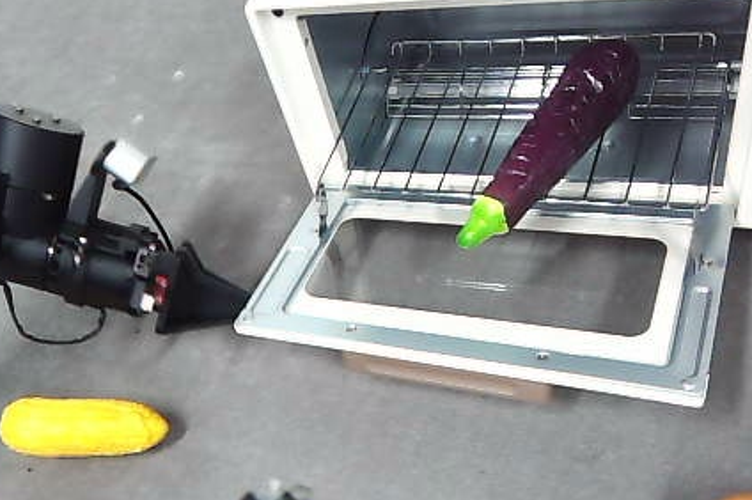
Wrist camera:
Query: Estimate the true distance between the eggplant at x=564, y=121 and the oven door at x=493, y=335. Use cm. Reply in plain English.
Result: Straight-line distance, the eggplant at x=564, y=121 to the oven door at x=493, y=335: 13.5 centimetres.
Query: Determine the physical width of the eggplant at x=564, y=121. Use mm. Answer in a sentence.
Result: The real width of the eggplant at x=564, y=121 is roughly 37 millimetres.
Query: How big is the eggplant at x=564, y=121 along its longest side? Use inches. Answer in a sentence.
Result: The real-world length of the eggplant at x=564, y=121 comes to approximately 5.8 inches.
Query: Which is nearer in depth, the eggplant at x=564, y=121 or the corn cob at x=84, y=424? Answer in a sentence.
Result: For the eggplant at x=564, y=121 versus the corn cob at x=84, y=424, closer to the camera is the eggplant.
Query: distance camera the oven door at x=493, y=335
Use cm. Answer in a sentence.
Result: In camera coordinates, the oven door at x=493, y=335 has a depth of 50.6 centimetres.
